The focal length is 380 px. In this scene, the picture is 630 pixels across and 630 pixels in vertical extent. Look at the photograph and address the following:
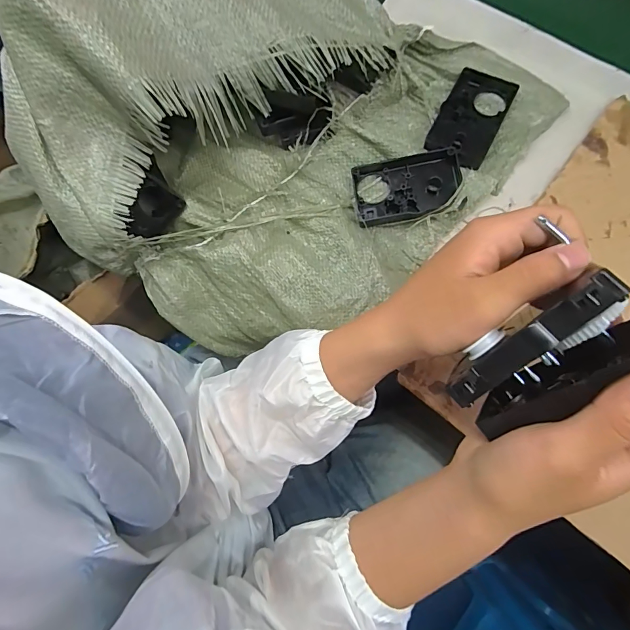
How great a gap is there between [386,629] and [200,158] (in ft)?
1.472

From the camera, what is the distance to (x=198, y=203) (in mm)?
388

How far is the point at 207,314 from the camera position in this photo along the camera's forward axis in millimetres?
398

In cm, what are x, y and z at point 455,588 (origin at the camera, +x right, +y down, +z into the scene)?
(33.6, 65.5, 91.4)

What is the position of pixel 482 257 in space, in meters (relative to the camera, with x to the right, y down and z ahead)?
(0.096, -0.033, 0.217)

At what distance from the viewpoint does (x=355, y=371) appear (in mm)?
276

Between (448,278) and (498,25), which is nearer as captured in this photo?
(448,278)

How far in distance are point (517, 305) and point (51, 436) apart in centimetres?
24.2

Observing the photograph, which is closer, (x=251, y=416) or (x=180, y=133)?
(x=251, y=416)

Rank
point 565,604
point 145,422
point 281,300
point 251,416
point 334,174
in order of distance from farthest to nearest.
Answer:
point 565,604, point 334,174, point 281,300, point 251,416, point 145,422

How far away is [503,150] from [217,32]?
0.301m

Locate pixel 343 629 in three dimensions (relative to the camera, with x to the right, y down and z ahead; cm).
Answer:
(2.0, 22.3, 27.2)

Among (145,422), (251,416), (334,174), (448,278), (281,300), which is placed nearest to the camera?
(448,278)

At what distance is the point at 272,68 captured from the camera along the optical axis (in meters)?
0.353

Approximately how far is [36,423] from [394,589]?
0.796 feet

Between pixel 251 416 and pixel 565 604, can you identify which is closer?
pixel 251 416

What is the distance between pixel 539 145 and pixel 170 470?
46.5cm

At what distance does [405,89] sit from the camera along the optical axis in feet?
1.360

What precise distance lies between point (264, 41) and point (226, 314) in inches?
9.97

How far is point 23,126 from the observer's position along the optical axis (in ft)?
1.086

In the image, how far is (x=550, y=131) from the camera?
406mm

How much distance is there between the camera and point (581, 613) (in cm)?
90.4

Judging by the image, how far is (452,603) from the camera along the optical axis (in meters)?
0.885
